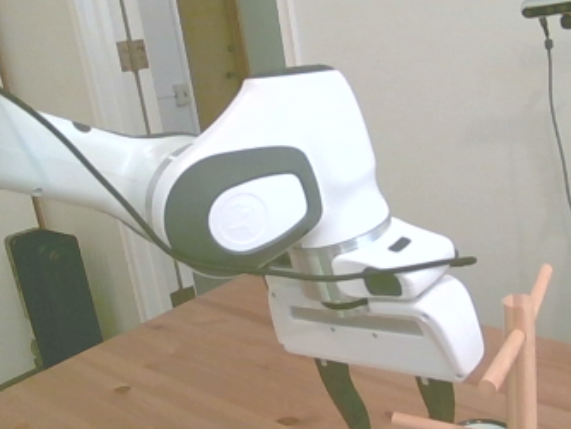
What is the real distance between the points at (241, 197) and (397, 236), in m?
0.14
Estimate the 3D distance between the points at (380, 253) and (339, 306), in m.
0.06
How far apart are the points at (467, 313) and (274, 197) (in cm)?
17.0
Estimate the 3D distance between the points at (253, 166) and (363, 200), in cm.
9.8
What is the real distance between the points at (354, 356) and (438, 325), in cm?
10.6
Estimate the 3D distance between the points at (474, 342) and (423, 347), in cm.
3.9
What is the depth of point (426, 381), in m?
0.54
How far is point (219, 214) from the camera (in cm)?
43.3
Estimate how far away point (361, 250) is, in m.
0.50
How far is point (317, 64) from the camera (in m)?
0.48
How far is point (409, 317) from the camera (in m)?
0.51
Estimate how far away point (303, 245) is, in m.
0.51
